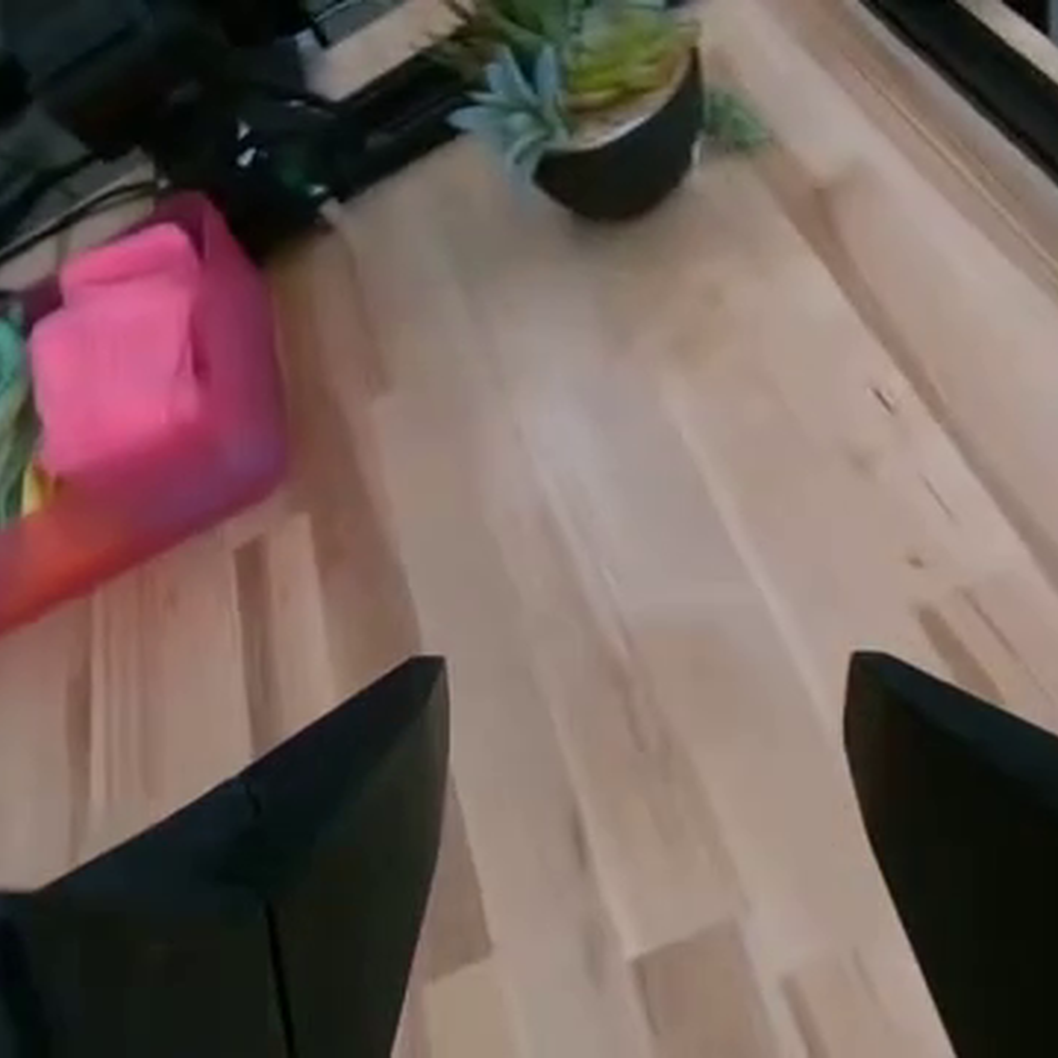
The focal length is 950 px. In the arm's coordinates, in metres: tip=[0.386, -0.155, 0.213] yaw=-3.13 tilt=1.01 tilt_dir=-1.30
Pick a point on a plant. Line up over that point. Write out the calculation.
Plant: at (595, 72)
Where the gripper would land: (890, 994)
Error right in the picture ≈ -0.049 m
Error up in the picture ≈ 0.365 m
Picture right, in the arm's axes = (cos(yaw), sin(yaw)) = (cos(-3.13), sin(-3.13)) = (-1.000, -0.012)
Picture up, in the arm's axes = (-sin(yaw), cos(yaw)) = (0.012, -1.000)
Move = error right × picture right + error up × picture up = -0.049 × (-1.000, -0.012) + 0.365 × (0.012, -1.000) = (0.053, -0.364) m
Goal = tip + move = (0.386, -0.155) + (0.053, -0.364) = (0.439, -0.519) m
Distance to move = √(0.053² + (-0.364)²) = 0.368 m
Already lined up (within 0.02 m)? 0.368 ≥ 0.02, so no
